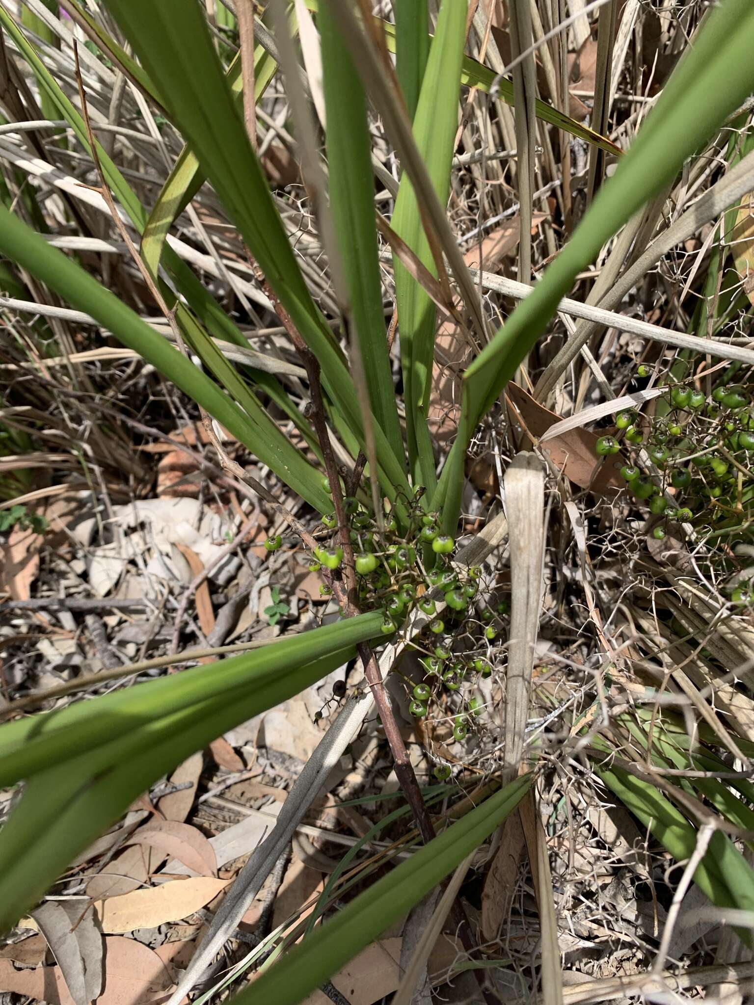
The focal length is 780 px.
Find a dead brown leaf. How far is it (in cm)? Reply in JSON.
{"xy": [503, 877], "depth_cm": 48.1}
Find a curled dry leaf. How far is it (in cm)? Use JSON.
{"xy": [157, 904], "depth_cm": 53.2}
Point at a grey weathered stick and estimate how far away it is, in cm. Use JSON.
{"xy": [522, 594], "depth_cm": 40.5}
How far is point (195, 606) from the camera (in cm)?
66.4
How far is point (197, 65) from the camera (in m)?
0.287
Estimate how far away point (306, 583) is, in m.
0.641
